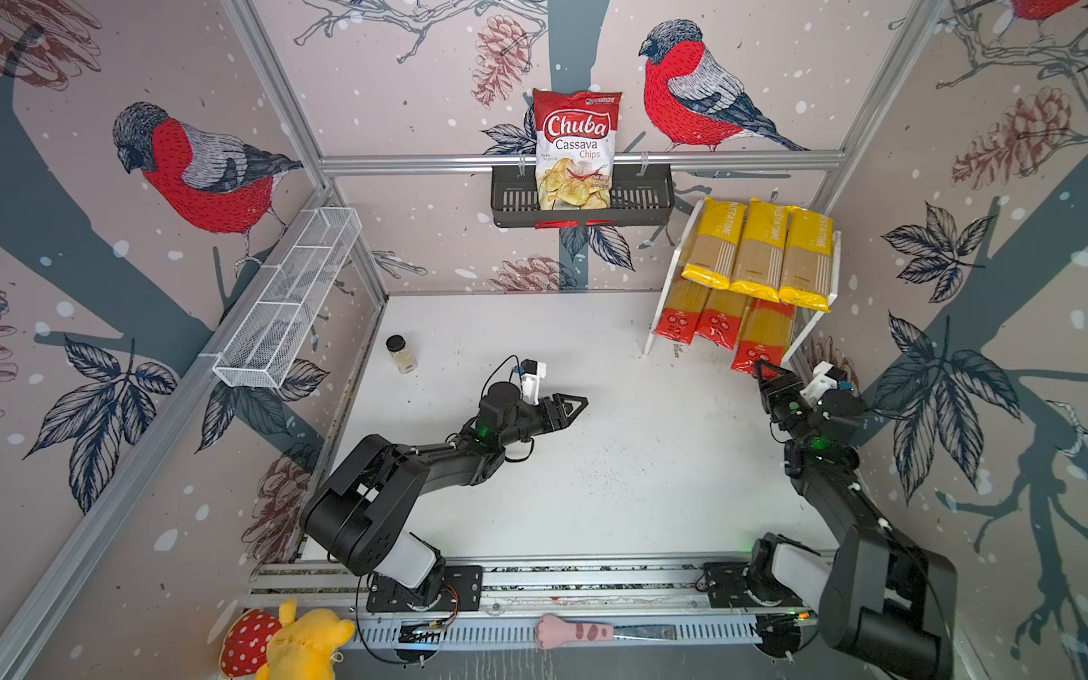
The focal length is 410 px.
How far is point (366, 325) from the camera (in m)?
1.218
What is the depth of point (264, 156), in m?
0.806
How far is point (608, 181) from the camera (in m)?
0.892
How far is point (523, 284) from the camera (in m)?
1.264
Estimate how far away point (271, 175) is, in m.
0.830
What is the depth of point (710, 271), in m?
0.774
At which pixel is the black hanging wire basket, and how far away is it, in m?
(639, 192), 0.962 m
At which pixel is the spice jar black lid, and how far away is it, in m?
(400, 354), 0.999 m
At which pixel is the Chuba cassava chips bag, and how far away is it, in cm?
(574, 161), 87.9 cm
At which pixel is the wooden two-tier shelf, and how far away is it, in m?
(669, 281), 0.876 m
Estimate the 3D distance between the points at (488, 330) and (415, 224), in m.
0.340
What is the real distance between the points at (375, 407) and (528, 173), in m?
0.662
